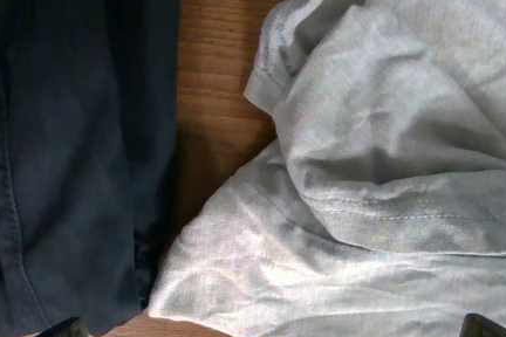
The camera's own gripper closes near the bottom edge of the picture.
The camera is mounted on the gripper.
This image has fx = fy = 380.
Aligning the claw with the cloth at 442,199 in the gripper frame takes 0.07 m to the right and 0.01 m up.
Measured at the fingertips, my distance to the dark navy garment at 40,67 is 0.12 m.
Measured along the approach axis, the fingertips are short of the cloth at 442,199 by 0.07 m.
